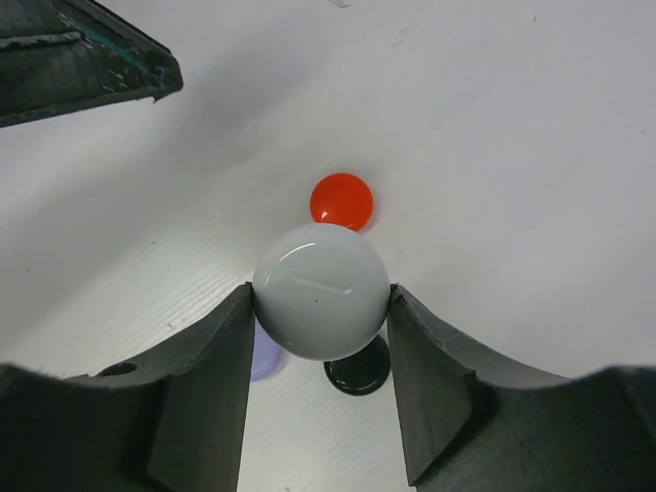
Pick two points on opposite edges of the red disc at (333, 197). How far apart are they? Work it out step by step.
Physical size ≈ 4.8 cm
Edges: (312, 192), (372, 207)
Size in pixels = √((372 − 312)² + (207 − 192)²) = 62 px
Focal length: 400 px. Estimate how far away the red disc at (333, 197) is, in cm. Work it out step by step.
Distance from the camera = focal length × physical size ÷ size in pixels = 400 × 4.8 ÷ 62 = 31.0 cm
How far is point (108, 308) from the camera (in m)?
0.317
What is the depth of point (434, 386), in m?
0.081
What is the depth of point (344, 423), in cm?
29.2
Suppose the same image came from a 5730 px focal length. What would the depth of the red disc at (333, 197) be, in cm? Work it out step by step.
Distance from the camera = focal length × physical size ÷ size in pixels = 5730 × 4.8 ÷ 62 = 443.6 cm
